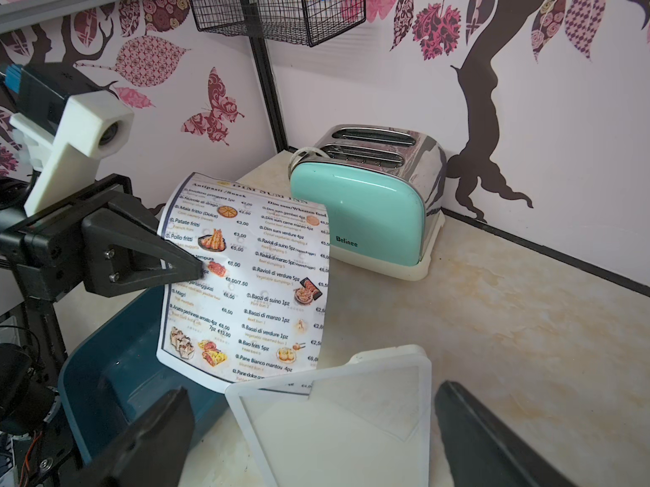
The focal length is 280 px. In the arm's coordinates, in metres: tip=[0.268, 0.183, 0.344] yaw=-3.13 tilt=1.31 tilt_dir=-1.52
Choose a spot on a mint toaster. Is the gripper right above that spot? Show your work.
Mint toaster: at (373, 172)
Going straight down, the gripper lands: below the image
Offset right in the image: about 0.070 m
Offset up in the image: about 0.349 m
Image right, in the arm's axes = (cos(yaw), sin(yaw)) = (cos(-3.13), sin(-3.13)) = (-1.000, -0.012)
Image up, in the arm's axes = (-sin(yaw), cos(yaw)) = (0.012, -1.000)
Move = offset right * image right + offset up * image up = 0.070 * (-1.000, -0.012) + 0.349 * (0.012, -1.000) = (-0.066, -0.350) m
New position = tip + move = (0.268, 0.183) + (-0.066, -0.350) = (0.202, -0.167) m
Length of the move = sqrt((-0.066)^2 + (-0.350)^2) = 0.356 m
Lined up (within 0.02 m)? 0.356 >= 0.02, so no
